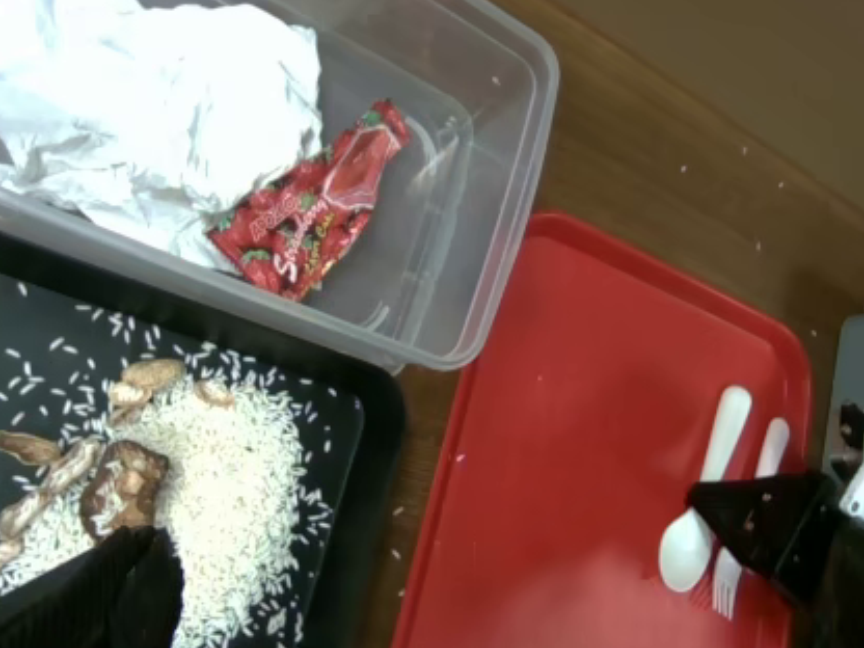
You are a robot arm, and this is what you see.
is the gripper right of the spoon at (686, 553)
no

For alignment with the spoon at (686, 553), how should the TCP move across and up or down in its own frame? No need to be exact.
You'd move 124 mm to the right and 265 mm down.

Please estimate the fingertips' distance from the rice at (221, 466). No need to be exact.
approx 277 mm

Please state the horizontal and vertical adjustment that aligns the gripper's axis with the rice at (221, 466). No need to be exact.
To line the gripper up with the rice at (221, 466) in its own frame, it should move 139 mm to the left and 138 mm down.

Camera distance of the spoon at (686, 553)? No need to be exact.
About 452 mm from the camera.

